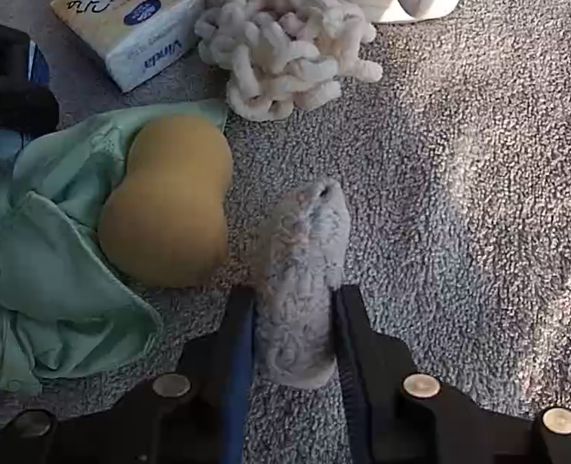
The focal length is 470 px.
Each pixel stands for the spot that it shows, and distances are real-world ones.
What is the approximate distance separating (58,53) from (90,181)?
12.3 centimetres

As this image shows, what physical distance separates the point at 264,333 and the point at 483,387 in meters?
0.069

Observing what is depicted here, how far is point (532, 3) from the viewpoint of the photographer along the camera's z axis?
0.197 meters

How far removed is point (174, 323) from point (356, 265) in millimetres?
61

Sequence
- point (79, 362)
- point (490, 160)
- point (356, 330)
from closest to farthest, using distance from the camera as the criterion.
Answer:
point (356, 330), point (79, 362), point (490, 160)

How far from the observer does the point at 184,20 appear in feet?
0.591

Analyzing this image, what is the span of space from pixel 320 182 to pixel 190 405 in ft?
0.218

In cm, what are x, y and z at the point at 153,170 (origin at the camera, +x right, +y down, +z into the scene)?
(-3.9, -1.7, 13.1)

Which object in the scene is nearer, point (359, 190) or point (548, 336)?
point (548, 336)

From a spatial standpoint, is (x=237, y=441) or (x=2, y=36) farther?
(x=2, y=36)

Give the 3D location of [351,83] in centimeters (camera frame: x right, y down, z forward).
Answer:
(2.7, -6.1, 18.2)

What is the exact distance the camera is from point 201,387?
0.263ft

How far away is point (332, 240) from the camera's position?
0.372 feet

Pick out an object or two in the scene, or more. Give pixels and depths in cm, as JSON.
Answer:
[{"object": "green cloth", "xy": [44, 262], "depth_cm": 10.3}, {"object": "cream knitted scrunchie", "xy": [285, 36], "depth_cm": 14.9}, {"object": "tan gourd-shaped sponge", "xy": [172, 210], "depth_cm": 12.7}, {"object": "grey towel", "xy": [300, 285], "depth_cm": 10.9}]

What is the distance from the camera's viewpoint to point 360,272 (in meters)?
0.146

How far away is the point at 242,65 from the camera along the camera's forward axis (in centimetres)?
14.9

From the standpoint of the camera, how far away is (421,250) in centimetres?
14.6

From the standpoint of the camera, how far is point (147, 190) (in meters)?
0.128
